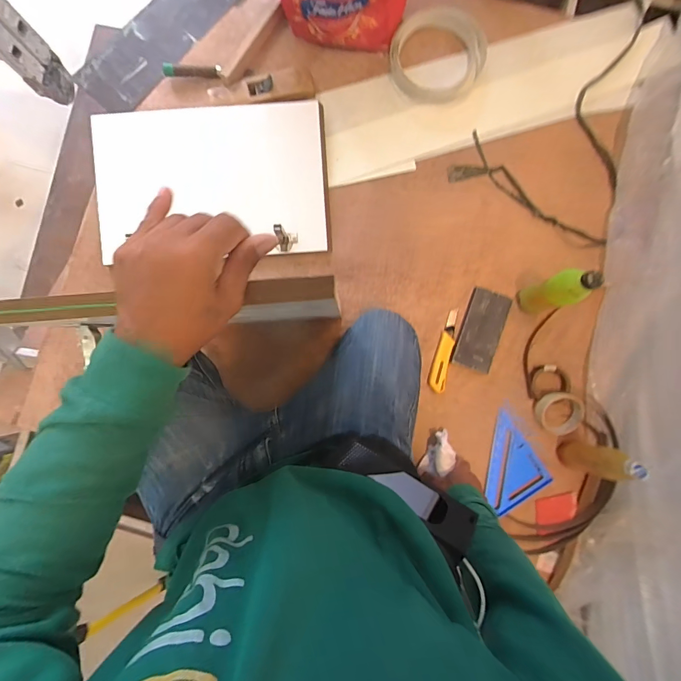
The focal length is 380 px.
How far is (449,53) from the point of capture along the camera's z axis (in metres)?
0.876

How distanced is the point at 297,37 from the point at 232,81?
0.595ft

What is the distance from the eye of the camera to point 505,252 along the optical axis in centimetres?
82.3

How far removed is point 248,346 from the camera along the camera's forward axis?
817 millimetres

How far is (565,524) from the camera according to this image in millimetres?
744

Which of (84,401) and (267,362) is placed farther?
(267,362)

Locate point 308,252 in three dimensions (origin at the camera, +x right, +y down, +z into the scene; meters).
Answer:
(-0.071, -0.194, 0.830)

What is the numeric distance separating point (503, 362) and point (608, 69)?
2.242 ft

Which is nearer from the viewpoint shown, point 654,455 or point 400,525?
point 400,525

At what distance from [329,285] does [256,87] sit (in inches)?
29.07

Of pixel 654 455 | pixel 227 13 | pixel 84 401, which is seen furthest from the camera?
pixel 227 13

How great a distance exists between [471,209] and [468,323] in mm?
255

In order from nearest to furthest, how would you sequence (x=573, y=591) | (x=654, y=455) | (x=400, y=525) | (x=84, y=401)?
1. (x=84, y=401)
2. (x=400, y=525)
3. (x=654, y=455)
4. (x=573, y=591)

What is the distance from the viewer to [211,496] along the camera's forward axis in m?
0.493

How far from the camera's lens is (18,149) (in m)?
1.227

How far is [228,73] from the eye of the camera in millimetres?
826

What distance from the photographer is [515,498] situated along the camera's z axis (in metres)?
0.789

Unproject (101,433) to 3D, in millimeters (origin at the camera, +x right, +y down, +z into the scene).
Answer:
(-170, 66, 267)

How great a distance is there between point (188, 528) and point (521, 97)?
3.308 feet

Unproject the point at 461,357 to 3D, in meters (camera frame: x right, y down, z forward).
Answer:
(0.257, 0.035, 0.800)

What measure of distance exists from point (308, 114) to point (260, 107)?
101 mm

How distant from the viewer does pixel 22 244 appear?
3.928 feet

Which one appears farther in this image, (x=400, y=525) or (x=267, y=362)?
(x=267, y=362)
